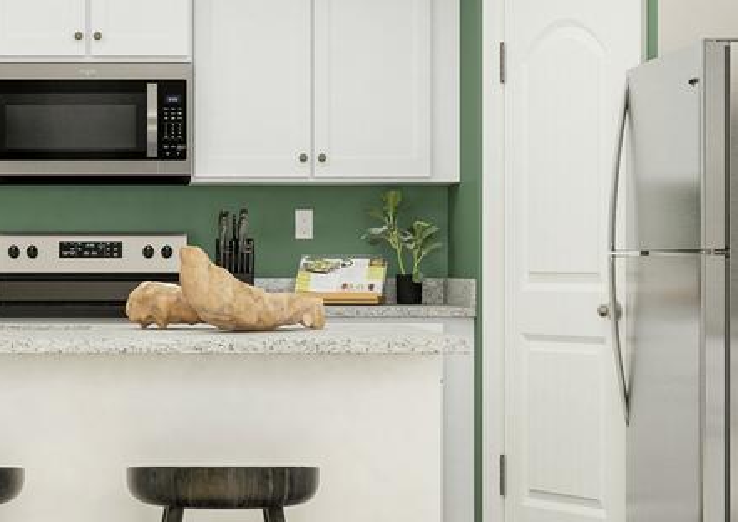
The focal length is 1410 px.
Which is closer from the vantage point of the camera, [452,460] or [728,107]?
[728,107]

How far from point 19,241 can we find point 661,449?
2596 millimetres

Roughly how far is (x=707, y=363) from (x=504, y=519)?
133 cm

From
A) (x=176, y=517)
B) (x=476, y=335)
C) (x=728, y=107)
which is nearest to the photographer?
(x=176, y=517)

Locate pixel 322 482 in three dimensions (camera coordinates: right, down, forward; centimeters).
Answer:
(-11, 49, 314)

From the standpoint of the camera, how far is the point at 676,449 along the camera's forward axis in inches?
161

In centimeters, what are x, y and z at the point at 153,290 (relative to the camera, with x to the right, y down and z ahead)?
(-50, 7, 325)

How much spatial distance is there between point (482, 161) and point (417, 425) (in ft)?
6.89

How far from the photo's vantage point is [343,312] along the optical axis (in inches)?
202

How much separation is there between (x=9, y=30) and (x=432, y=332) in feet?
8.91

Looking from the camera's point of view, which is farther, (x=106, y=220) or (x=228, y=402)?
(x=106, y=220)

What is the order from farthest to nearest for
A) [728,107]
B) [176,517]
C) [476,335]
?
[476,335], [728,107], [176,517]

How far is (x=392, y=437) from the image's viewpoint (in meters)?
3.16

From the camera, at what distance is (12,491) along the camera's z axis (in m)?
2.76

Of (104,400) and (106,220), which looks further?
(106,220)

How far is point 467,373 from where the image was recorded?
519 centimetres

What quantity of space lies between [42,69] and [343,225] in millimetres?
1365

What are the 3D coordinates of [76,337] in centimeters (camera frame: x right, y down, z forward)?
(-62, 16, 296)

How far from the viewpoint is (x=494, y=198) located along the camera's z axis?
506 centimetres

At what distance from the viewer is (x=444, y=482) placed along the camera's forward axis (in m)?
5.21

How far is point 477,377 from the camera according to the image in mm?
5157

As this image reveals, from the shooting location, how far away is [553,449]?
4862 millimetres

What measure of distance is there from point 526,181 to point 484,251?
11.8 inches
